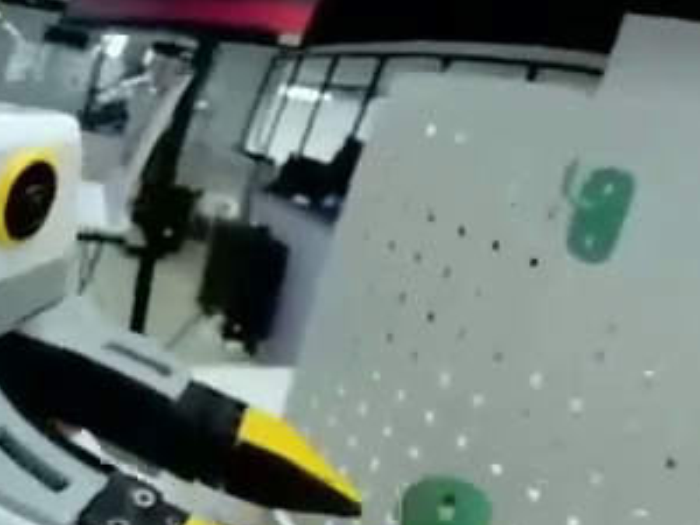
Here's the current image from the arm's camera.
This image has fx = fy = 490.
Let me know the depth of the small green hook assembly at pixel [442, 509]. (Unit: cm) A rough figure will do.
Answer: About 12 cm
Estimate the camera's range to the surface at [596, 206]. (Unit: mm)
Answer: About 207 mm
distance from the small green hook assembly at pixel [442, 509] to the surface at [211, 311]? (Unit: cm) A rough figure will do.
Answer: About 281 cm
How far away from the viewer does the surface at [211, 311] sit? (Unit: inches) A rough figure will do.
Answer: About 110 in
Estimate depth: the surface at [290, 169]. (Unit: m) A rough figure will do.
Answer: About 3.03 m
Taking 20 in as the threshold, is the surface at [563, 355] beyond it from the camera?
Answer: No
